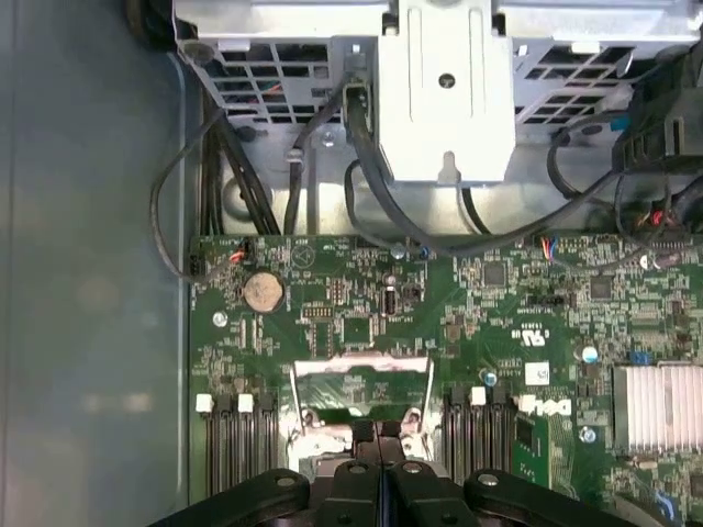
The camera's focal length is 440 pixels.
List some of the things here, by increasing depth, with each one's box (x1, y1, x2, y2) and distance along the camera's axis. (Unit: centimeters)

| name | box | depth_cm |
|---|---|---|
| black cable | [347, 96, 617, 257] | 16.3 |
| black cable | [283, 82, 344, 235] | 20.9 |
| black cable | [149, 110, 231, 283] | 21.0 |
| black cable | [547, 112, 627, 210] | 22.3 |
| silver heatsink | [613, 366, 703, 452] | 22.3 |
| black memory slot | [237, 413, 248, 483] | 22.4 |
| black memory slot | [219, 413, 232, 492] | 22.4 |
| black memory slot | [228, 413, 239, 485] | 22.5 |
| black memory slot | [203, 416, 215, 496] | 22.5 |
| black memory slot | [488, 406, 503, 470] | 22.5 |
| black memory slot | [257, 412, 278, 473] | 22.6 |
| black memory slot | [442, 396, 457, 481] | 22.7 |
| black memory slot | [469, 406, 484, 472] | 22.7 |
| black memory slot | [453, 406, 468, 482] | 22.7 |
| black cable | [344, 159, 421, 254] | 23.0 |
| green motherboard | [189, 234, 703, 522] | 23.1 |
| black cable | [461, 188, 491, 234] | 23.7 |
| black cable | [217, 117, 281, 235] | 24.1 |

